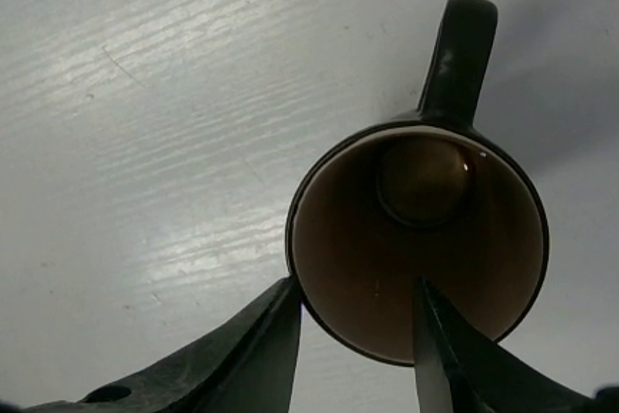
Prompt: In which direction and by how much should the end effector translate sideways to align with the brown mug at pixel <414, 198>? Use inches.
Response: right 0.8

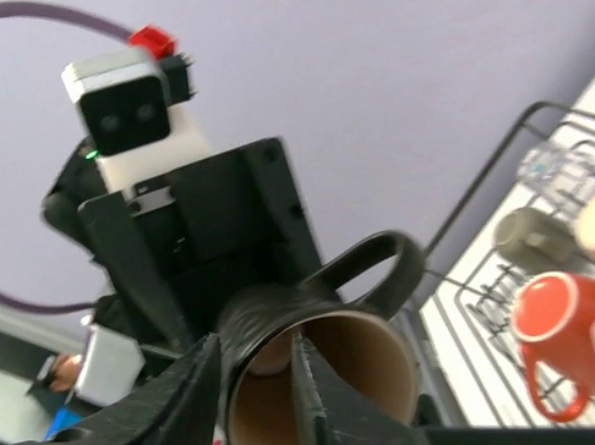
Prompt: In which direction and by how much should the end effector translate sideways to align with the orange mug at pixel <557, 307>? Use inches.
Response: right 8.2

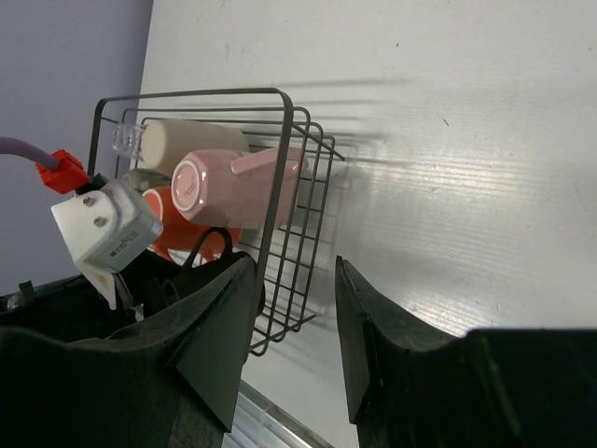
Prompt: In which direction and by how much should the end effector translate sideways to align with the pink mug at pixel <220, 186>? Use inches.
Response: left 2.8

